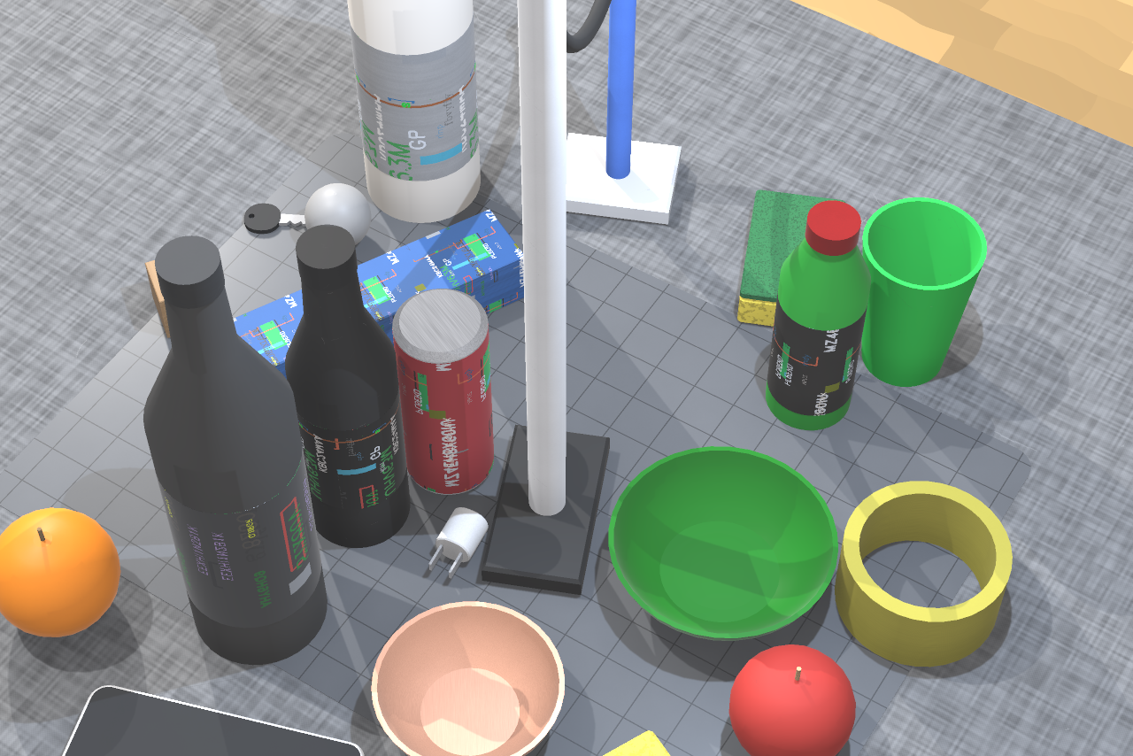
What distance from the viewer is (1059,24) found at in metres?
2.42

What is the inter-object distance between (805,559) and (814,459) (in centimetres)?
8.4

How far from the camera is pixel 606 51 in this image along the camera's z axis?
58.99 inches

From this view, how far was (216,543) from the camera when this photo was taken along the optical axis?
109.7 centimetres

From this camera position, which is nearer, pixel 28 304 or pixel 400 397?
pixel 400 397

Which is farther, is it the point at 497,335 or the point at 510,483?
the point at 497,335

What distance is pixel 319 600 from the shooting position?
1.19 meters

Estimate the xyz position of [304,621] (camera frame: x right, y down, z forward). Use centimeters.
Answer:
(-14.6, 13.5, 118.2)

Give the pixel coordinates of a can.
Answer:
(444, 389)

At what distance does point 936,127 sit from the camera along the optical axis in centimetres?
145.3

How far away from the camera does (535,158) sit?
100.3 cm

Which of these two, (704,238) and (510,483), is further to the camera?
(704,238)

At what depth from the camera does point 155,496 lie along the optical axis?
4.146 ft

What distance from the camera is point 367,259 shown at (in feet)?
4.52

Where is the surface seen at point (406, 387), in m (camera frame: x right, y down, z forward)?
(-0.089, 0.005, 1.192)

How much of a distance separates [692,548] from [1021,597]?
19.0 cm

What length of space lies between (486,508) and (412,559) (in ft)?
0.18

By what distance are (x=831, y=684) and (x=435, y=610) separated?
22.2 cm
